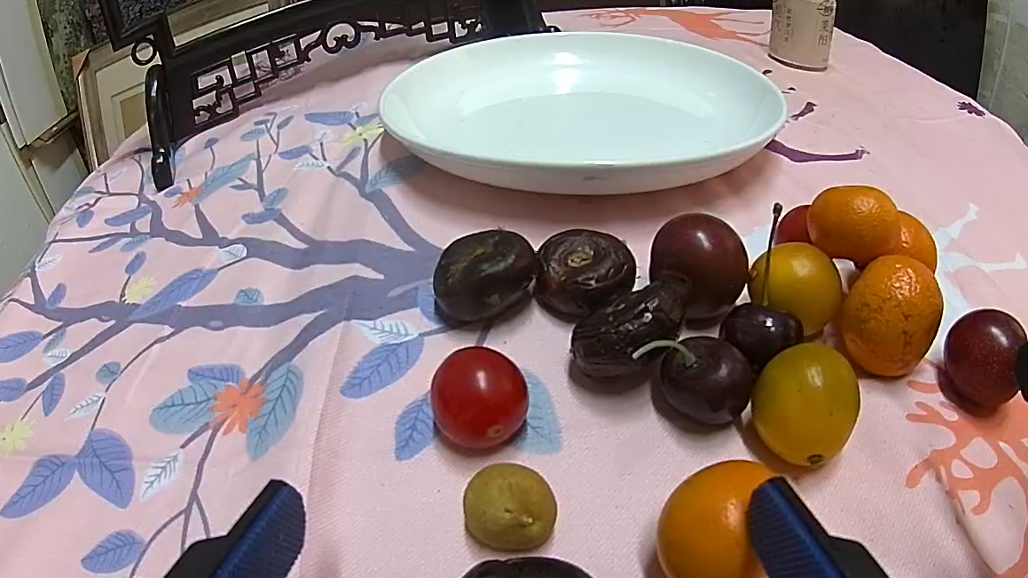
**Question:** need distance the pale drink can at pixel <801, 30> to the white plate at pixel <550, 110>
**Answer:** Straight line: 29cm.

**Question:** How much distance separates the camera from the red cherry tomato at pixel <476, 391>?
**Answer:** The depth is 16cm.

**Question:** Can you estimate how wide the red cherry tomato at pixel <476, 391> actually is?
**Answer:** 3cm or so.

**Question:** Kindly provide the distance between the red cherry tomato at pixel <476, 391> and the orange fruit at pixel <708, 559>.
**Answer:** Looks like 8cm.

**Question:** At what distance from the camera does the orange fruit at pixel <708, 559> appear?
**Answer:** The depth is 11cm.

